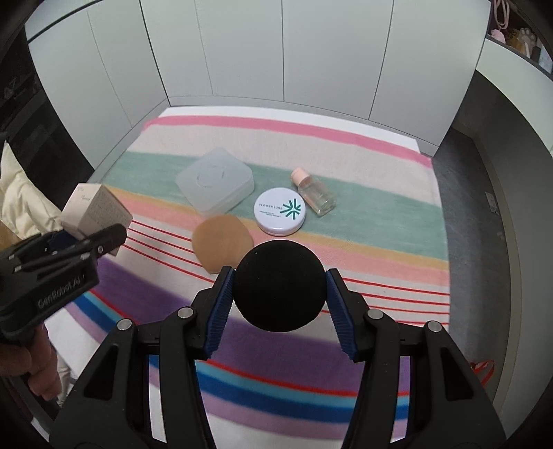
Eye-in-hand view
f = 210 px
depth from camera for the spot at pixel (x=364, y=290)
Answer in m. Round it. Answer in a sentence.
I'd say 0.20m.
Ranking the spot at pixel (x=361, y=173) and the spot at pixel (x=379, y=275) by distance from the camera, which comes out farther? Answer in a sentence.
That would be the spot at pixel (x=361, y=173).
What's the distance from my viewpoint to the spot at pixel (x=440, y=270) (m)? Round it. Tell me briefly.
Looks like 0.20m.
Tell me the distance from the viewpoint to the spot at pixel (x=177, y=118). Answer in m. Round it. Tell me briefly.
0.37m.
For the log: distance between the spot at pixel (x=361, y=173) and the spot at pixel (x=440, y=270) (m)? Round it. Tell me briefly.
Roughly 0.17m in a straight line.
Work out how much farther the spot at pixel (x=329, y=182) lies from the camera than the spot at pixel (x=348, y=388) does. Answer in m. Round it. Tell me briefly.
Something like 0.12m.
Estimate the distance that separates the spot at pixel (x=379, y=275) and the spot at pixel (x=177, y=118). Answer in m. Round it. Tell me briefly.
Roughly 0.44m.
